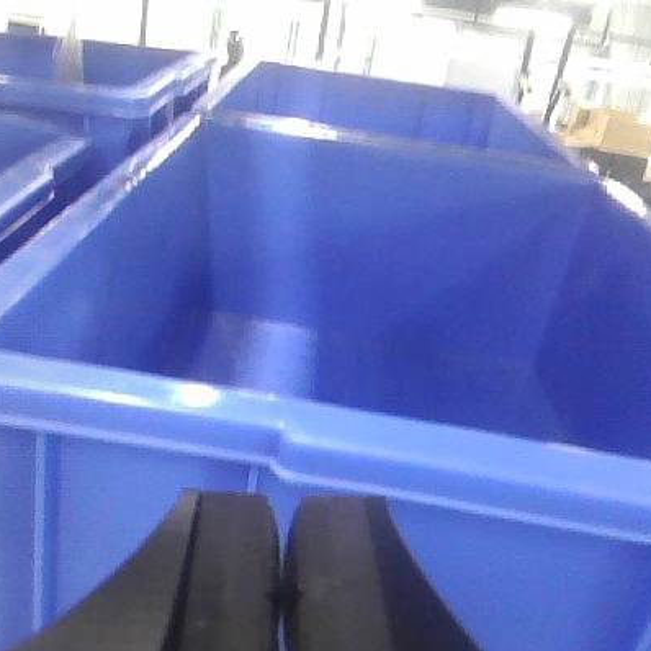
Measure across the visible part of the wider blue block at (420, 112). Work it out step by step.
Physical size ~ 34.5 cm
Endpoints: (223, 83), (546, 131)
Apparent size = sqrt((546 - 223)**2 + (131 - 83)**2) = 327 px
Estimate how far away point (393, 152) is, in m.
0.653
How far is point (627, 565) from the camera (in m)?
0.257
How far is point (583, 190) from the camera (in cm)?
65.1
